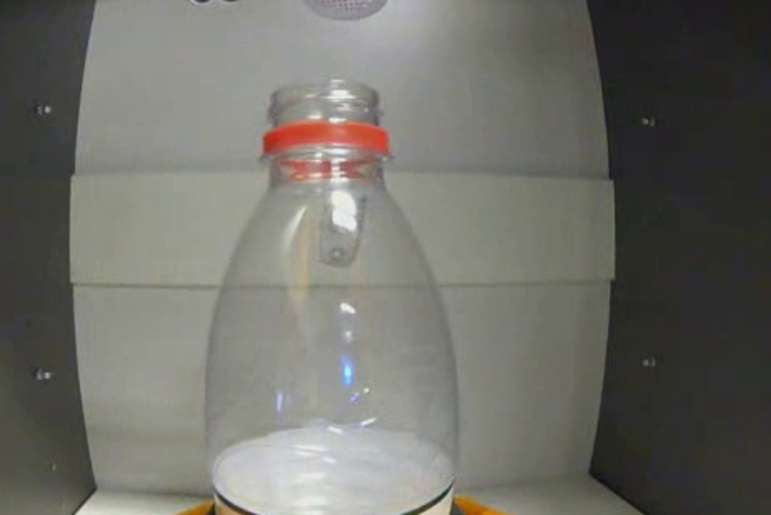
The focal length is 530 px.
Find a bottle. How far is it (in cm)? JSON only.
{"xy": [328, 340], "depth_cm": 10.8}
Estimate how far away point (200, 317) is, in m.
0.293
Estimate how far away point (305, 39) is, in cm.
30.5
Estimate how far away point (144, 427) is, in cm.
29.8
